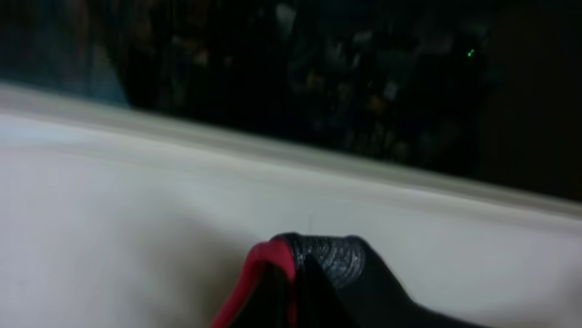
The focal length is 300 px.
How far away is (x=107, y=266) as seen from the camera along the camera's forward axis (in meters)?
0.316

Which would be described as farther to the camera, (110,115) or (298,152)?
(298,152)

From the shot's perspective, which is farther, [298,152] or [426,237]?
[426,237]

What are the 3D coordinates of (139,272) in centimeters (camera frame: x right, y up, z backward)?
(-17.1, -12.1, -32.7)

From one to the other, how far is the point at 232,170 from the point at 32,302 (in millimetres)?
260

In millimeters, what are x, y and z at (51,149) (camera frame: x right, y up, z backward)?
(-210, 13, -254)

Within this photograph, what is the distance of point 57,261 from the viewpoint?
30.3cm

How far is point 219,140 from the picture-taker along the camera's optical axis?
31.4 centimetres

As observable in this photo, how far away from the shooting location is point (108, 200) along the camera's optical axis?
0.923 ft

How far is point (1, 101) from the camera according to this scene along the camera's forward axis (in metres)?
0.242

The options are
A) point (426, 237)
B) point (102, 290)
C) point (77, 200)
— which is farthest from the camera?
point (426, 237)

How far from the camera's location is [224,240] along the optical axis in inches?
12.89

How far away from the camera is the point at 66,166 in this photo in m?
0.261

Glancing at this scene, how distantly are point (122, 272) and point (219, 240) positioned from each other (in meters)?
0.113

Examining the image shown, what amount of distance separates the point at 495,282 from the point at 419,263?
16.2 cm

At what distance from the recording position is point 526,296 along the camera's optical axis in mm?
494

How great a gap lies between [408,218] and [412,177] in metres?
0.053

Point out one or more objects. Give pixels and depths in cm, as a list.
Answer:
- pinched waistband (305,268): 8.2 cm
